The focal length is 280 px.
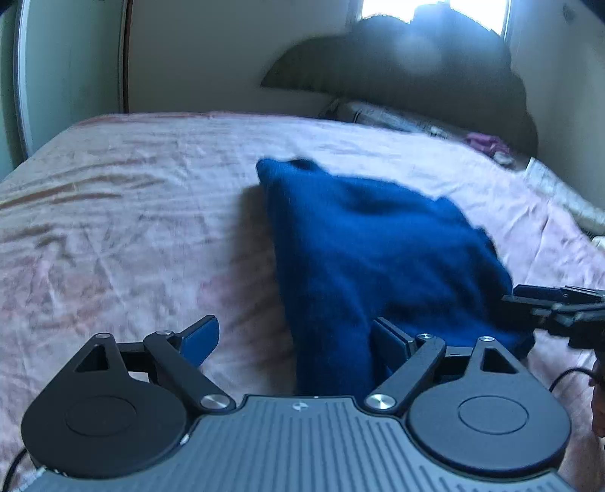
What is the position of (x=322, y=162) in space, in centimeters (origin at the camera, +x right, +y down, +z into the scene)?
(3.7, -13.7, 40.6)

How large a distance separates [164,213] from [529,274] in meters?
0.423

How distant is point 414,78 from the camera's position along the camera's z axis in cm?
122.3

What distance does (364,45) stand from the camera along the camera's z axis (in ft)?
3.620

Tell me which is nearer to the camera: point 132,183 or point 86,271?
point 86,271

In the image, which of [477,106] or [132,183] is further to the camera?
[477,106]

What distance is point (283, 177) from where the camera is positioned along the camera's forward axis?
0.223 m

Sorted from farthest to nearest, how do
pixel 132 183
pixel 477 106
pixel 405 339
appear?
1. pixel 477 106
2. pixel 132 183
3. pixel 405 339

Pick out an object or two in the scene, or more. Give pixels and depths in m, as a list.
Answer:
- rumpled deep blue knitted garment [378, 257]: 0.185 m
- wrinkled pale pink sheet [132, 212]: 0.242 m
- dark arched headboard [416, 64]: 1.168 m

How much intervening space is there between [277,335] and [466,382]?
0.124 metres

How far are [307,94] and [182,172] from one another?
3.927 ft

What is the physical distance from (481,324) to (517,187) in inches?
24.14

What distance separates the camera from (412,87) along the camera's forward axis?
1.255m

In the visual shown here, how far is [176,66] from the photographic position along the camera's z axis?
1071mm

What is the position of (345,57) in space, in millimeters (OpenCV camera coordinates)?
(237, -978, 1145)

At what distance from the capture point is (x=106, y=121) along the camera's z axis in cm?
47.7

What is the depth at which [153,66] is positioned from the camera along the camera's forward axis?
104.3 cm

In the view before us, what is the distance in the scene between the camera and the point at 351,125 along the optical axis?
63.5cm
